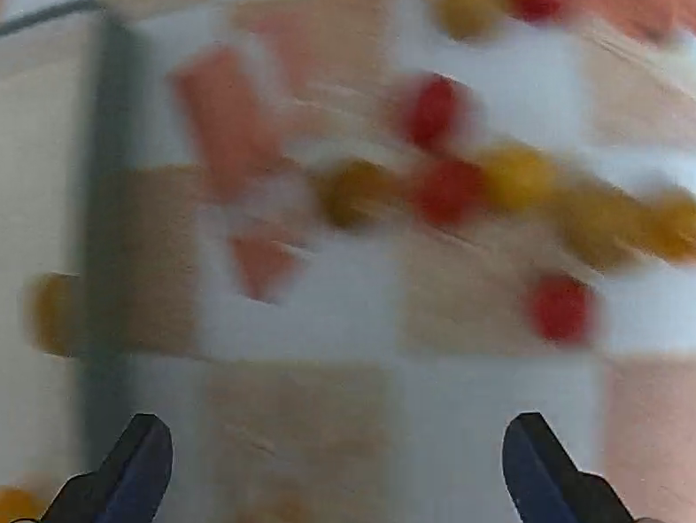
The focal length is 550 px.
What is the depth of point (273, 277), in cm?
17.6
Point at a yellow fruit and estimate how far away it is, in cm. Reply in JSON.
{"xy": [518, 170], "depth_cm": 14.8}
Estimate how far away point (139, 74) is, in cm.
19.0
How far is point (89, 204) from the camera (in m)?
0.159
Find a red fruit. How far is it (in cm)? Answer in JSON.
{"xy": [558, 298], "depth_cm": 14.6}
